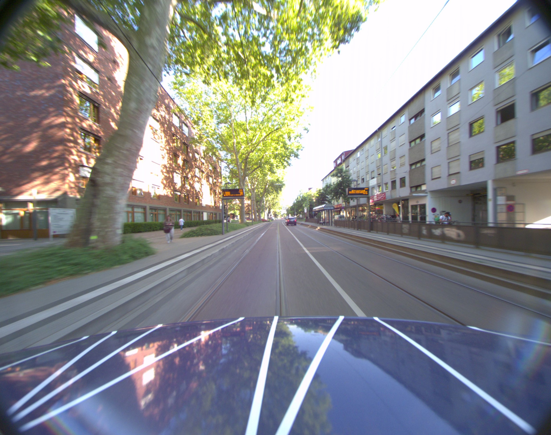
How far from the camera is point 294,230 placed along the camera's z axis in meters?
23.7

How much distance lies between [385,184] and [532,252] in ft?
87.4

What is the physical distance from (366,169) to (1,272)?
39.9 meters

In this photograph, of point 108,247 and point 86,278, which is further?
point 108,247

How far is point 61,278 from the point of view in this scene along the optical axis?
4.18 metres

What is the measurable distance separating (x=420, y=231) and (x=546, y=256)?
461cm

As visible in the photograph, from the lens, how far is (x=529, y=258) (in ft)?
18.3

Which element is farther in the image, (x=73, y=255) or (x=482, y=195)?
(x=482, y=195)

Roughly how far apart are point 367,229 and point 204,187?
37.1m

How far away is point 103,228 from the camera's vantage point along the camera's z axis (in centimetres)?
538

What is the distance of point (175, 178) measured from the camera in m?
30.8

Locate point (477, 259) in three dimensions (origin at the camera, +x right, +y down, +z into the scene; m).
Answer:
(6.19, 1.22, 5.95)

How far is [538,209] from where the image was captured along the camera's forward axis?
14681 mm

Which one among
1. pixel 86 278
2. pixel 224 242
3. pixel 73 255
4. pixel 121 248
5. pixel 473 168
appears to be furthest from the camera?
pixel 473 168

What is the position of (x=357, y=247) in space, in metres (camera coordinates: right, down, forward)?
(4.30, 1.47, 10.35)

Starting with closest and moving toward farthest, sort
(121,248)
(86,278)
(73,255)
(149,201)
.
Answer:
(86,278) < (73,255) < (121,248) < (149,201)

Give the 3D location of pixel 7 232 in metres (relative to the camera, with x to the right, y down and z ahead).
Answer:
(-21.12, 1.00, 15.16)

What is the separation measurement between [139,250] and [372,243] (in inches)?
394

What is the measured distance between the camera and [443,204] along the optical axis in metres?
20.9

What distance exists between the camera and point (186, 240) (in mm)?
13727

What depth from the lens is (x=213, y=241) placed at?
11581 mm

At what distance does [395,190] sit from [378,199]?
2.71 meters

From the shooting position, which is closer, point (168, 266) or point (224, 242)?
point (168, 266)
